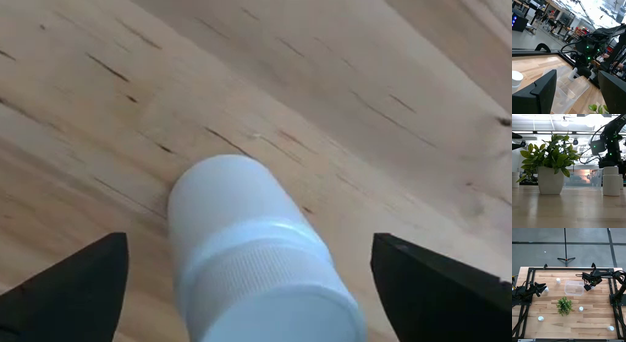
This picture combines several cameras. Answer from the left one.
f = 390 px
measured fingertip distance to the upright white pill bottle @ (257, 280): 36 mm
